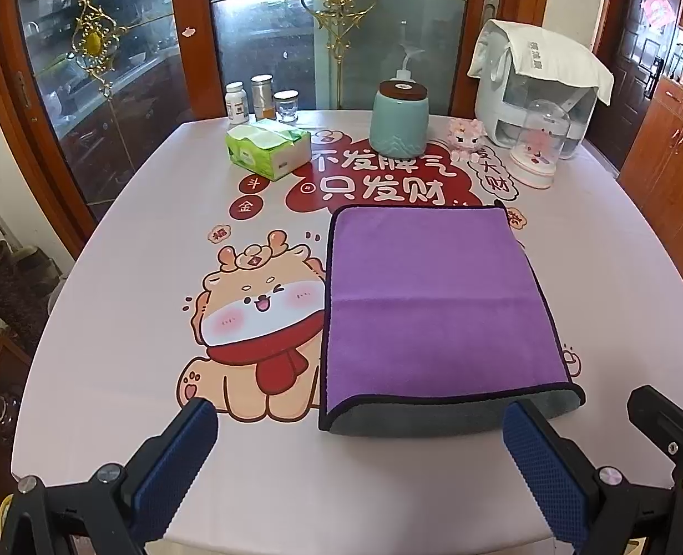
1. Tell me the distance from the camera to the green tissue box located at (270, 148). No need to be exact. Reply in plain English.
The depth is 0.54 meters.
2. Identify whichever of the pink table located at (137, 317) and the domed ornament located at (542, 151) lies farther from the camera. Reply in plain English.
Farther: the domed ornament
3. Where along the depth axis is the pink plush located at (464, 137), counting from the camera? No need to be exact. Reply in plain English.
Around 0.60 meters.
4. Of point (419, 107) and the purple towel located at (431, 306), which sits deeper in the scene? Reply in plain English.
Point (419, 107), it's more distant.
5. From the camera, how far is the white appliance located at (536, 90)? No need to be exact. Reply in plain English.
It's about 0.56 meters away.
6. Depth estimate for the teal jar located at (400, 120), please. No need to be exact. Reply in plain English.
Maybe 0.56 meters.
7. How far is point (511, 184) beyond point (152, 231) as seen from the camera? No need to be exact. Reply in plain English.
Close to 0.08 meters.
